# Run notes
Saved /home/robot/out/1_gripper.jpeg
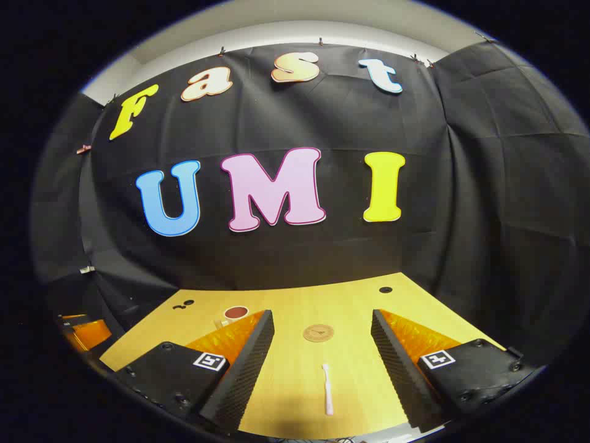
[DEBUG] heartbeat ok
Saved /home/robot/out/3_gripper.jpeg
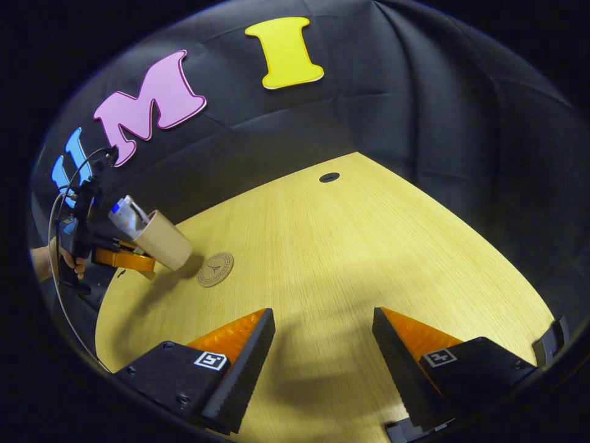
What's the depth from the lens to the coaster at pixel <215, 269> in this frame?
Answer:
34.3 cm
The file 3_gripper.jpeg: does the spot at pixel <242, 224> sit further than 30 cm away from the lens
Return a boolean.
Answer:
True
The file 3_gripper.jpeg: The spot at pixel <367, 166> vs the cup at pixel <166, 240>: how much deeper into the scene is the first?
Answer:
20.3 cm
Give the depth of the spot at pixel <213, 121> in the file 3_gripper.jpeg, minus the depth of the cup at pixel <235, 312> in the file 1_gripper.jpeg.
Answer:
-7.4 cm
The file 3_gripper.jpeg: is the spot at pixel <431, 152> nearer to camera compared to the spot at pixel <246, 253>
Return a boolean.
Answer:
False
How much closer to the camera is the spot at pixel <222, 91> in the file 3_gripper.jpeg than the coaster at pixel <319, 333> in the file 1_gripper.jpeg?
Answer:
10.3 cm
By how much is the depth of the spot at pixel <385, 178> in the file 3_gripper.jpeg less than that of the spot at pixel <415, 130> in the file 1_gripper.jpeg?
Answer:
25.2 cm
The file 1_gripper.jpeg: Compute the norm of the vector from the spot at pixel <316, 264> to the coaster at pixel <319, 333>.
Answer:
33.8 cm
